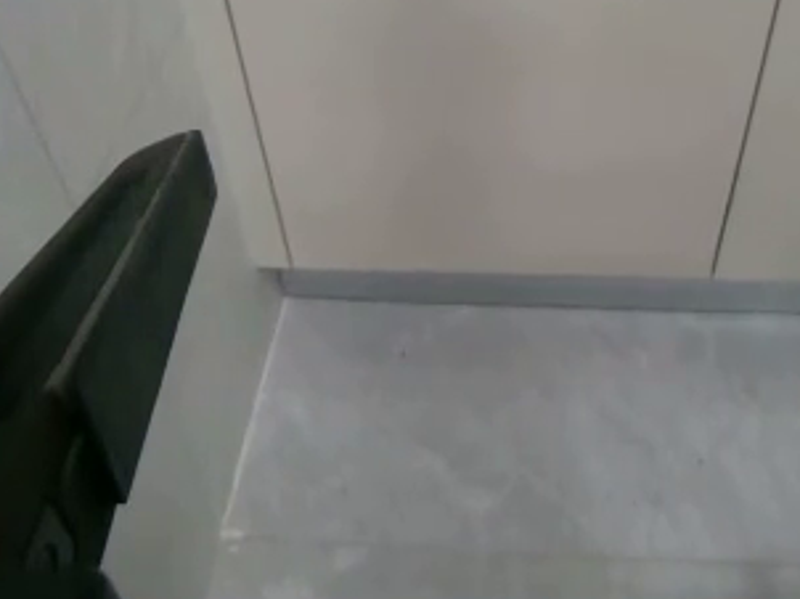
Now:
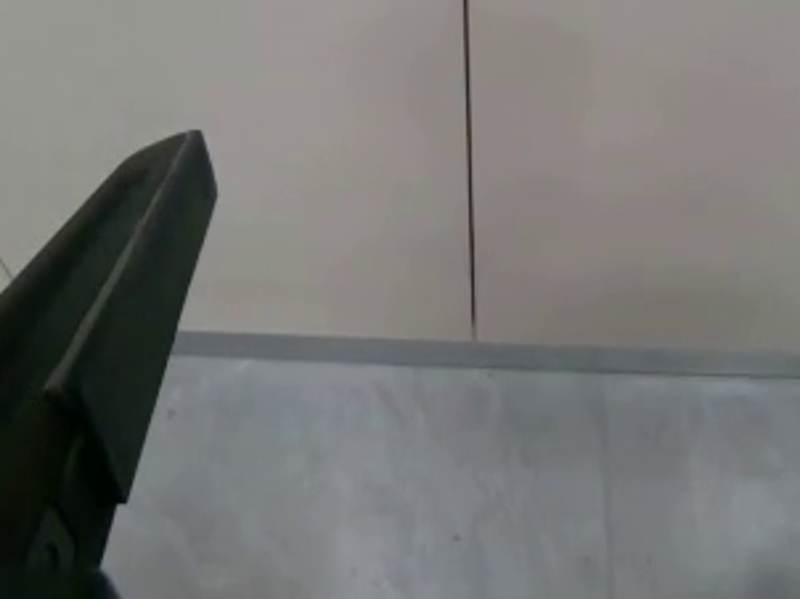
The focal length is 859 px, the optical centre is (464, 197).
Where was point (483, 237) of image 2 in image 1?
[746, 173]
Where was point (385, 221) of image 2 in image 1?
[659, 157]
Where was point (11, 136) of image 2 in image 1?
[329, 73]
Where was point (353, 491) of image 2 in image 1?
[595, 421]
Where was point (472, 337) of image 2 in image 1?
[711, 275]
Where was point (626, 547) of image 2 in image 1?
out of view
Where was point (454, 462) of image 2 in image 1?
[683, 395]
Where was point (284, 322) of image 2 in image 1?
[535, 260]
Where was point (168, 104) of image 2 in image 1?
[488, 41]
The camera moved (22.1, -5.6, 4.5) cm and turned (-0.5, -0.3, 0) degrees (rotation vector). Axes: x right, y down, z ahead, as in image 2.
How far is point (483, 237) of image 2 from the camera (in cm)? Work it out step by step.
Same point in image 1: (746, 173)
Lens distortion: small
Corrected for the turn = (746, 173) rotated by (0.5, 0.3, 0) degrees = (751, 165)
Disparity in x = 751 - 483 = 268 px
Pixels from centre = 751 - 464 = 287 px
Depth = (focal length × move right - pixels from centre × move ahead) / disparity = (859 × 22.1 - 287 × 4.5) / 268 = (18983.9 - 1291.5) / 268 = 17692.4 / 268 = 66.0 cm
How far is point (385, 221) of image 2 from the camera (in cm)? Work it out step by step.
Same point in image 1: (659, 157)
Lens distortion: small
Corrected for the turn = (659, 157) rotated by (0.5, 0.3, 0) degrees = (664, 149)
Disparity in x = 664 - 385 = 279 px
Pixels from centre = 664 - 464 = 200 px
Depth = (focal length × move right - pixels from centre × move ahead) / disparity = (859 × 22.1 - 200 × 4.5) / 279 = (18983.9 - 900) / 279 = 18083.9 / 279 = 64.8 cm
